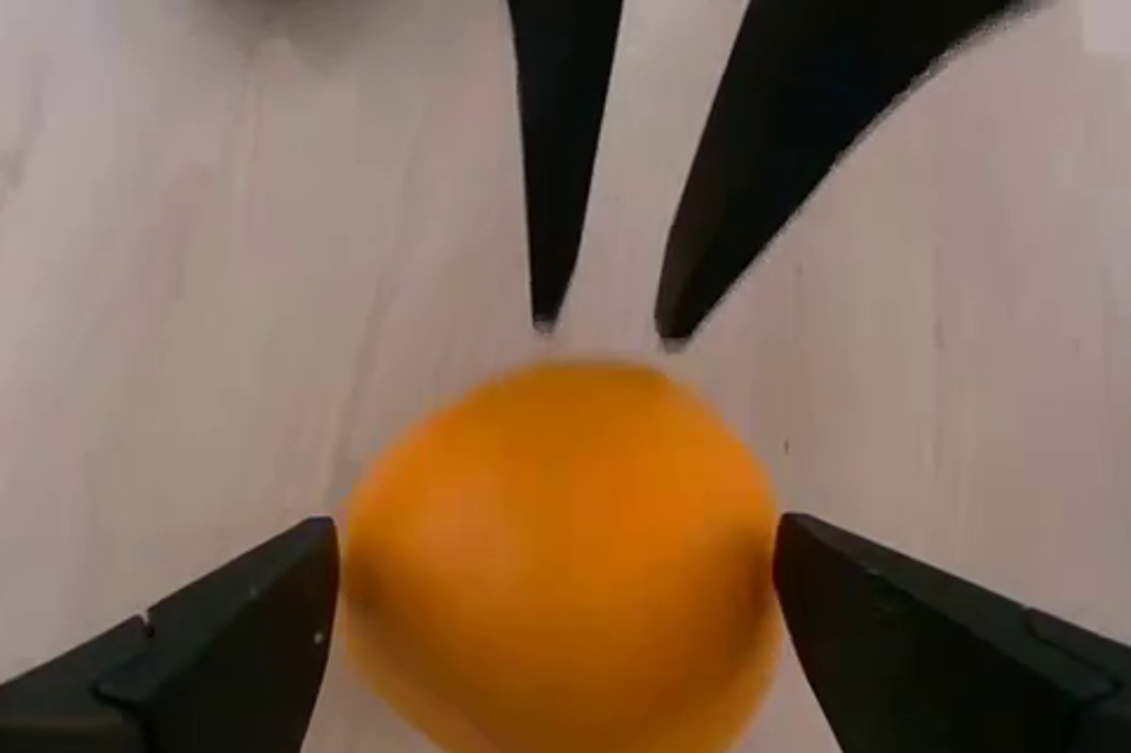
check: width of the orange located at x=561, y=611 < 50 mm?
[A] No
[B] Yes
[A]
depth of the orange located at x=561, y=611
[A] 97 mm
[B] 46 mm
[A]
